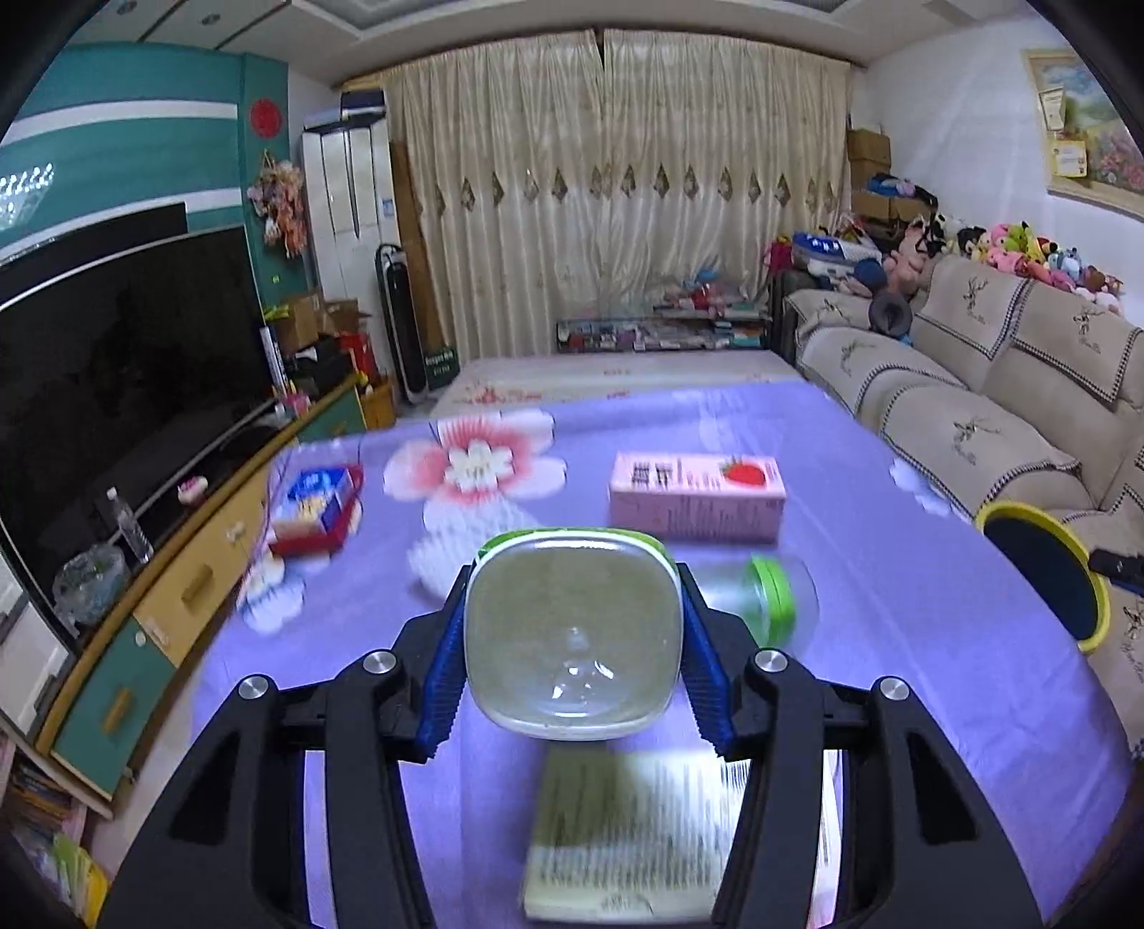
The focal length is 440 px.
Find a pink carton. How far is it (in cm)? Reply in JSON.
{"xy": [698, 494], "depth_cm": 28.2}
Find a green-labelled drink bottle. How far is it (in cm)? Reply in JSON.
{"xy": [573, 637], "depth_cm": 8.8}
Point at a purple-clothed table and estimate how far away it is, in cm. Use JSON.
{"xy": [894, 644], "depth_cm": 19.5}
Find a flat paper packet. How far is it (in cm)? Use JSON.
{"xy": [630, 837], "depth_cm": 11.7}
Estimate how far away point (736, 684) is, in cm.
6.7
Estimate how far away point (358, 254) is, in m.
2.053
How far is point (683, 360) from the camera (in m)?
2.239
